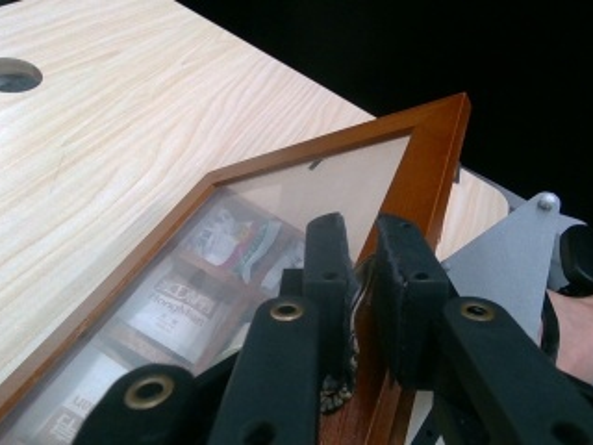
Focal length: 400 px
Quick sanity check: pixel (95, 201) more than 730 mm out from the camera?
Answer:
no
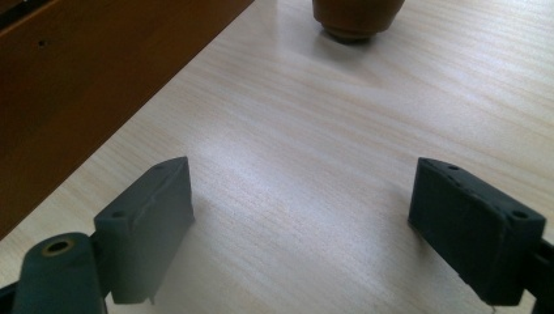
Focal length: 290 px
Quick sanity check: pixel (243, 172) more than 260 mm out from the camera?
Answer:
no
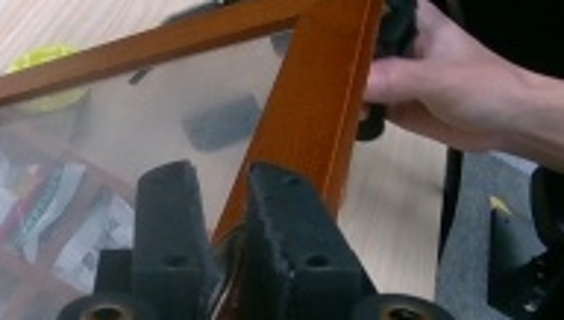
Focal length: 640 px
Quick sanity check: pixel (201, 145) more than 300 mm out from the camera?
Answer:
no
